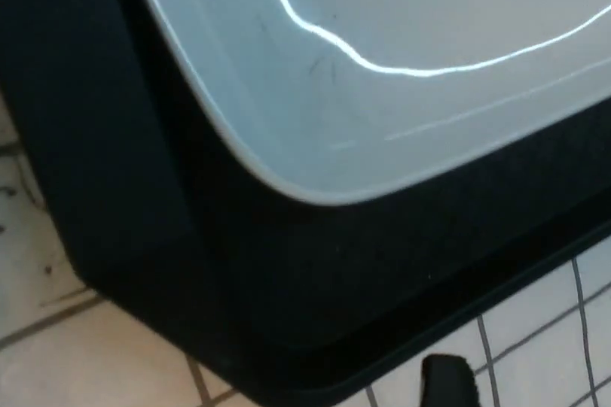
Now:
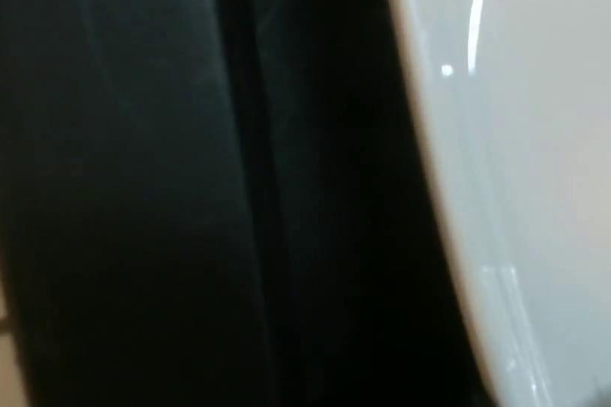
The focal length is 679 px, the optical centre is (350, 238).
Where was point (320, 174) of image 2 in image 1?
out of view
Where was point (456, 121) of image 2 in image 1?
out of view
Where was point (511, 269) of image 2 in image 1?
out of view
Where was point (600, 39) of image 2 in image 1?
out of view
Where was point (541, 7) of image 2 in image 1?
out of view
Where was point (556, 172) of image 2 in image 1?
out of view
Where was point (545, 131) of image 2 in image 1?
out of view
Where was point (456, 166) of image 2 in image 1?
out of view
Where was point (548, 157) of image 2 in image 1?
out of view
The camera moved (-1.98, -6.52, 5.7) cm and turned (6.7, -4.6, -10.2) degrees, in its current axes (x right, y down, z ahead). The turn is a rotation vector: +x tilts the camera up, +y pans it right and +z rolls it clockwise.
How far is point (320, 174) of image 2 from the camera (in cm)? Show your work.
In image 1: out of view, so can't triangulate
Depth ≈ 11.3 cm
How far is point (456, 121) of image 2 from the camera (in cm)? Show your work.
In image 1: out of view, so can't triangulate
Depth ≈ 12.3 cm
